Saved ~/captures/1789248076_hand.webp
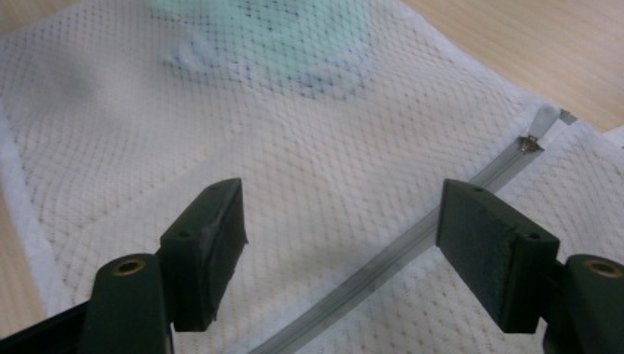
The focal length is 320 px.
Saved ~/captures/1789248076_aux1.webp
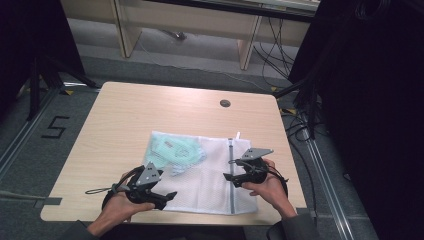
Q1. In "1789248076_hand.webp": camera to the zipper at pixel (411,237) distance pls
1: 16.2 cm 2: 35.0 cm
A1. 1: 16.2 cm

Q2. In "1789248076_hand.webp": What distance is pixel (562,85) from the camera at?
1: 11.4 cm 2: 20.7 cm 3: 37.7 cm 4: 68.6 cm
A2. 2: 20.7 cm

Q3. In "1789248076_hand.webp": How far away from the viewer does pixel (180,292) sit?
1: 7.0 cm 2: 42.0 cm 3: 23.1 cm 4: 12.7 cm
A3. 1: 7.0 cm

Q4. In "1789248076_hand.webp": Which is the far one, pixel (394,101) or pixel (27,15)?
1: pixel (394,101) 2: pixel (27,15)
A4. 2: pixel (27,15)

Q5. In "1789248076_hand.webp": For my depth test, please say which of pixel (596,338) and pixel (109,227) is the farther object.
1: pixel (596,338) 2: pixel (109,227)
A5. 2: pixel (109,227)

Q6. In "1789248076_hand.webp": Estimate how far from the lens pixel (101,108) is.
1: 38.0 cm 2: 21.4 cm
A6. 2: 21.4 cm

